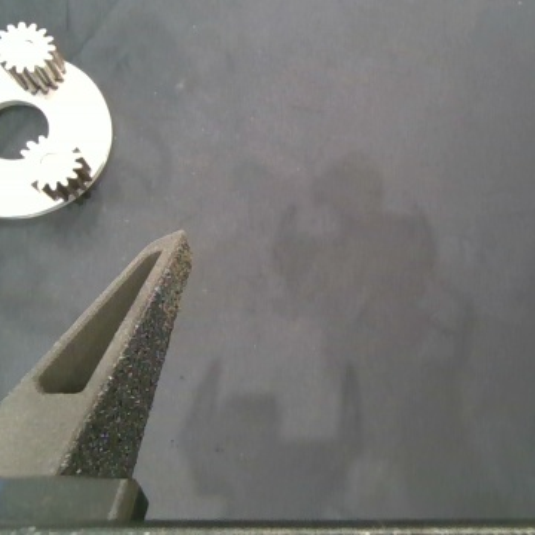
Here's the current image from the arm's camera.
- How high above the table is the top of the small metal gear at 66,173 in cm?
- Approximately 2.3 centimetres.
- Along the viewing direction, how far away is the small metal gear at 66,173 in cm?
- Approximately 34.8 centimetres.
